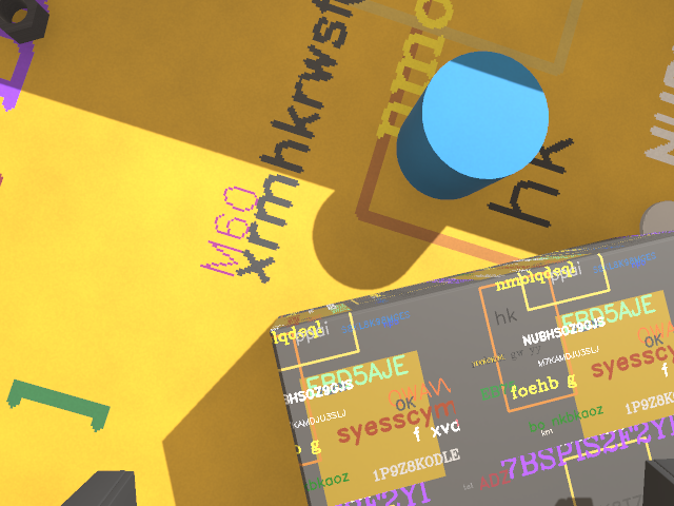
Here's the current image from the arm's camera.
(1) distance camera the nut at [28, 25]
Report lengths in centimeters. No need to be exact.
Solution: About 14 centimetres.
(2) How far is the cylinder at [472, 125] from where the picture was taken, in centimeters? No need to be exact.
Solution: About 12 centimetres.
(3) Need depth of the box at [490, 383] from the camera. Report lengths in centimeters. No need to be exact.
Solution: About 11 centimetres.
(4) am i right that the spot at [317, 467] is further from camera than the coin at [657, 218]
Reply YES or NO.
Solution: NO.
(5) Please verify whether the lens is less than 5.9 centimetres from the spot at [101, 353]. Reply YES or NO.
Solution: NO.
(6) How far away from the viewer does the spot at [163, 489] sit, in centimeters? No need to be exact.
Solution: About 14 centimetres.
